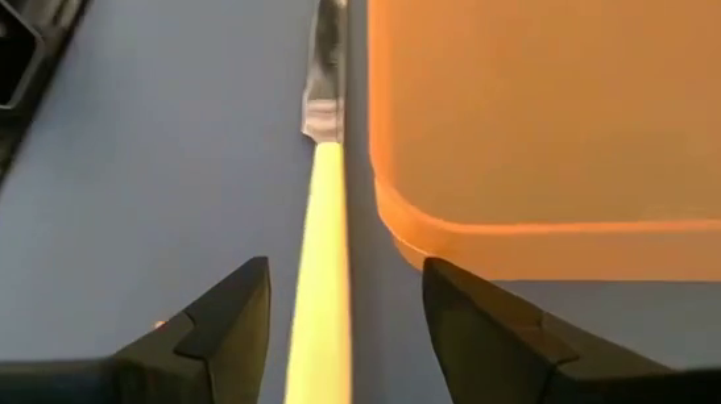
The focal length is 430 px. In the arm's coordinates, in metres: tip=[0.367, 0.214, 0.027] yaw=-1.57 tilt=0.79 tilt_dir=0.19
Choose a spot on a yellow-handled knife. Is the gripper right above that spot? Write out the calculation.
Yellow-handled knife: at (323, 277)
Spot straight below the gripper: (356, 306)
Offset right in the image ≈ -0.009 m
Offset up in the image ≈ 0.008 m
Image right, in the arm's axes = (cos(yaw), sin(yaw)) = (cos(-1.57), sin(-1.57)) = (0.001, -1.000)
Image up, in the arm's axes = (-sin(yaw), cos(yaw)) = (1.000, 0.001)
Move = offset right * image right + offset up * image up = -0.009 * (0.001, -1.000) + 0.008 * (1.000, 0.001) = (0.008, 0.009) m
Target = tip + move = (0.367, 0.214) + (0.008, 0.009) = (0.375, 0.223) m
Distance to move = sqrt(0.008^2 + 0.009^2) = 0.012 m
Lined up (within 0.02 m)? 0.012 < 0.02, so yes
